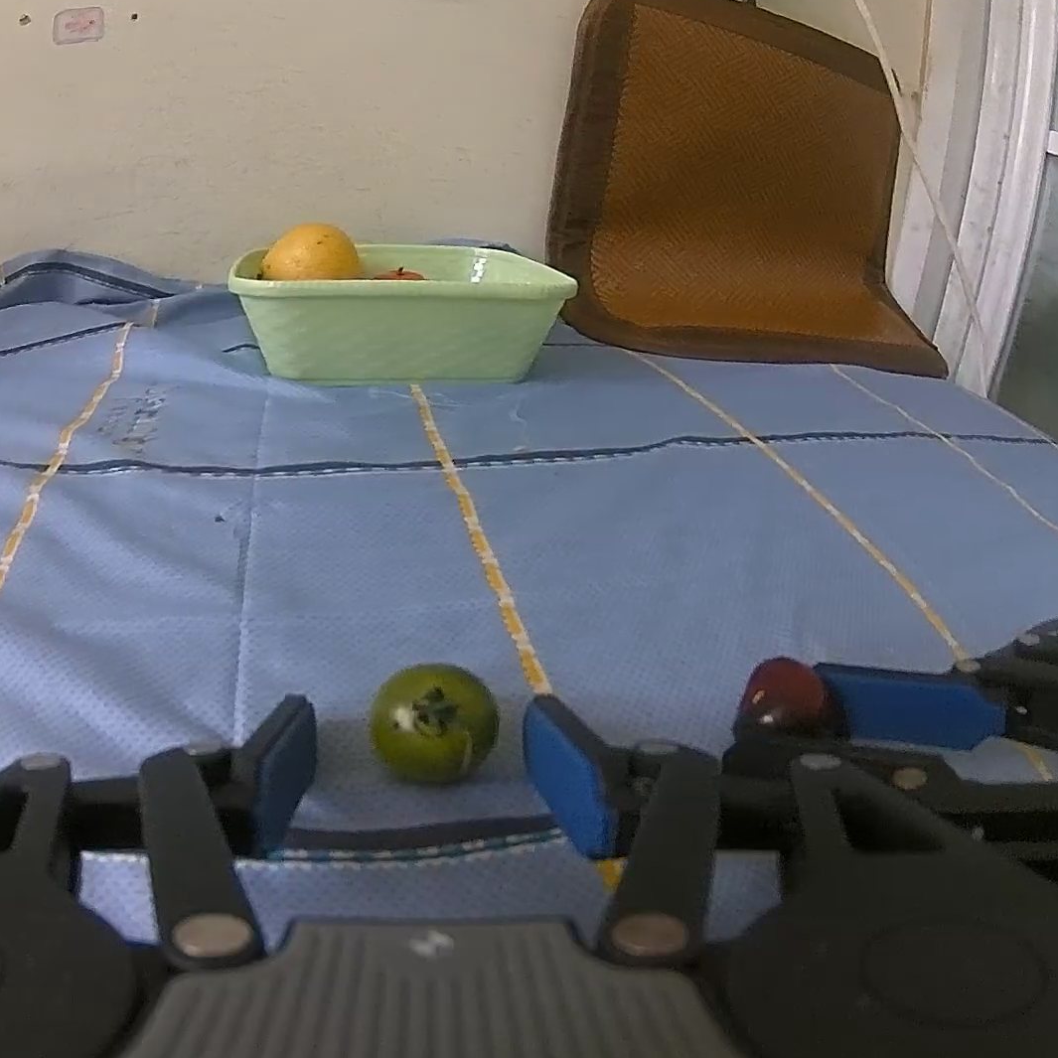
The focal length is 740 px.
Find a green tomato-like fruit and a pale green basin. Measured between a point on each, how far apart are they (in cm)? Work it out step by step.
Green tomato-like fruit: pixel (435, 721), depth: about 14.8 cm
Pale green basin: pixel (403, 312), depth: about 33.3 cm
Difference across the image: about 14.3 cm
Depth difference = 33.3 - 14.8 = 18.5 cm
Straight-line distance = sqrt(difference across the image^2 + depth difference^2) = sqrt(14.3^2 + 18.5^2) = 23.4 cm
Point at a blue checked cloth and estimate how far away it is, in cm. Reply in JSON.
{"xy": [215, 555], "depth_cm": 22.8}
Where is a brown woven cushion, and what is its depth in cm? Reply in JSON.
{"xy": [731, 178], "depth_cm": 52.1}
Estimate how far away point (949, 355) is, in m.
0.614
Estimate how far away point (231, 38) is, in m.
0.403
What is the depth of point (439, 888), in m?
0.138
